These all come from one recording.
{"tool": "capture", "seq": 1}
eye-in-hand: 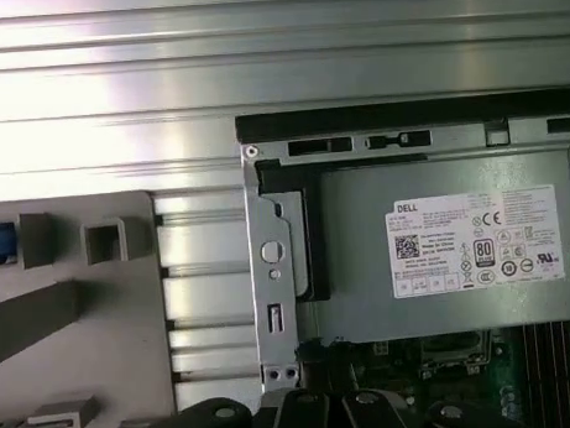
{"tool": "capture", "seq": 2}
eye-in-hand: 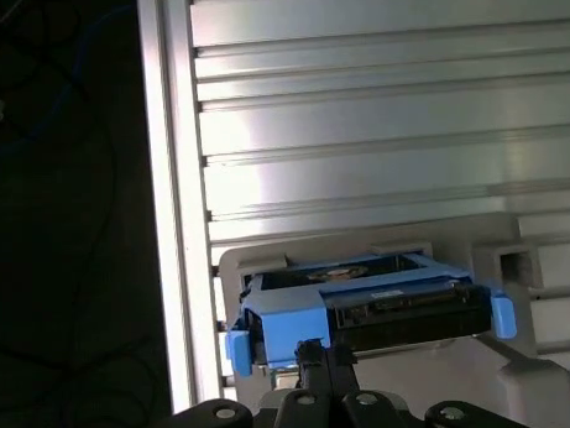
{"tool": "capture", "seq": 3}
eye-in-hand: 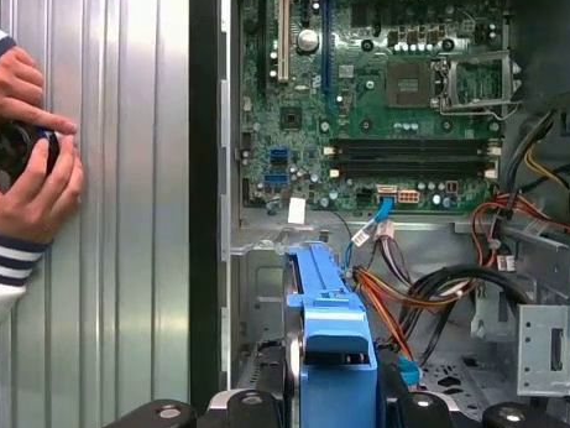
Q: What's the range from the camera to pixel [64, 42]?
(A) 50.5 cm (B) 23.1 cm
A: (A) 50.5 cm
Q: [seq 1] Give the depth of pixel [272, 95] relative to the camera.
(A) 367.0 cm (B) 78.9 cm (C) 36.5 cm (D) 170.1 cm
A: (C) 36.5 cm
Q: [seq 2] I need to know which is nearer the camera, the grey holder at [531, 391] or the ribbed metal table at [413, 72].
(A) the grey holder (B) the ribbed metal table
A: (A) the grey holder
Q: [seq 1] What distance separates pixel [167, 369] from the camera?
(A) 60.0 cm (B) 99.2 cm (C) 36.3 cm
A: (C) 36.3 cm
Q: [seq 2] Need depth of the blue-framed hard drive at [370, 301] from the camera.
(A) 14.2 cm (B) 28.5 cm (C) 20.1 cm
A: (C) 20.1 cm
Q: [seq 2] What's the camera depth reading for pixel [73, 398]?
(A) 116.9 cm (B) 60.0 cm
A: (A) 116.9 cm
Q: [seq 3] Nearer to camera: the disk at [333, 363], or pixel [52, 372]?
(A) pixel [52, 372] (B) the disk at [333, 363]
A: (B) the disk at [333, 363]
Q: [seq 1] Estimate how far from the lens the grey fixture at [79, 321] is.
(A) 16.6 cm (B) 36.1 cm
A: (B) 36.1 cm
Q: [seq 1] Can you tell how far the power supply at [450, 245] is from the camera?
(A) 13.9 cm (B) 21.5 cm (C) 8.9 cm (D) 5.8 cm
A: (B) 21.5 cm
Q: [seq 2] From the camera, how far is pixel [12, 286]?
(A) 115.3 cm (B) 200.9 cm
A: (A) 115.3 cm
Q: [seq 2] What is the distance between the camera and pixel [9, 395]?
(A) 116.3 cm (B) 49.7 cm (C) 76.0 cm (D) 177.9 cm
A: (A) 116.3 cm
